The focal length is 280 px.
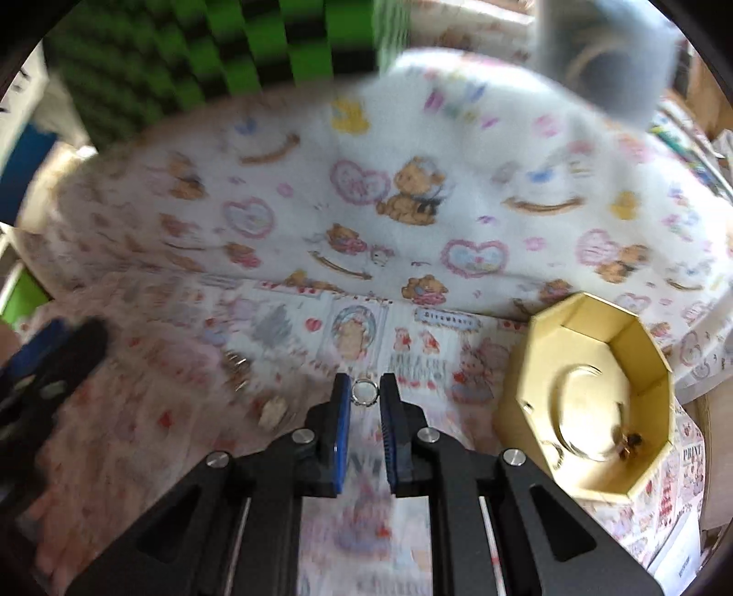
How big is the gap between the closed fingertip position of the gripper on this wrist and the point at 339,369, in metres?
0.04

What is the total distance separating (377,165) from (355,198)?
0.88 inches

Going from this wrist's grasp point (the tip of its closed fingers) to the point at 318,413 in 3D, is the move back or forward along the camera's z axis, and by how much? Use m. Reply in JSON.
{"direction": "back", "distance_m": 0.035}

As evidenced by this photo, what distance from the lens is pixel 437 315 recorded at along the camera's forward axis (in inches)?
7.00

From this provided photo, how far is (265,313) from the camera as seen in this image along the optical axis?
0.19m

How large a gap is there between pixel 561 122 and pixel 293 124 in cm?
11.0

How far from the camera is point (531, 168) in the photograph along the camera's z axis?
9.1cm

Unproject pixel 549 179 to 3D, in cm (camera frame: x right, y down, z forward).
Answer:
(8.0, -5.6, 9.2)

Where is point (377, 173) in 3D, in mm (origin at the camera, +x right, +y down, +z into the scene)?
(6, -59, 113)

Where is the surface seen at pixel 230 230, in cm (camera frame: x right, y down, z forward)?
(-8.8, -5.1, 16.4)

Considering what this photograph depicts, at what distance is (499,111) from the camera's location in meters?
0.08

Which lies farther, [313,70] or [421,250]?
[421,250]

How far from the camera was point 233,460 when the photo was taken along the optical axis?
6.7 cm

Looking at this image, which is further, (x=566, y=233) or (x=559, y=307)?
(x=559, y=307)

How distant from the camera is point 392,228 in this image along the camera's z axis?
13.8 cm

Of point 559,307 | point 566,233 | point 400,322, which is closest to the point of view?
point 566,233

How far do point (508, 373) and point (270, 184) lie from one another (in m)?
0.17

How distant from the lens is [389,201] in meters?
0.12

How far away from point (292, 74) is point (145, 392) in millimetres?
208

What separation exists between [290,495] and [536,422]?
14.3cm

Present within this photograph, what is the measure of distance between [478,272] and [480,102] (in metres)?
0.10

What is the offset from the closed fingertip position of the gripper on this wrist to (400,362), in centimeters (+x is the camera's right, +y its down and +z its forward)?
(2.0, -0.5, 3.4)

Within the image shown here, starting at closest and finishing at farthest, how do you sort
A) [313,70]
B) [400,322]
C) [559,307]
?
[313,70]
[559,307]
[400,322]

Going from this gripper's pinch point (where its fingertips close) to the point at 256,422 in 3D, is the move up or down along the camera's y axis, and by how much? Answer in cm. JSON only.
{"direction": "down", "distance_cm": 3.0}

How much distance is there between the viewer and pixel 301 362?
0.17 m

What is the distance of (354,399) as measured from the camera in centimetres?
12.4

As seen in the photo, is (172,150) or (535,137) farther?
(172,150)
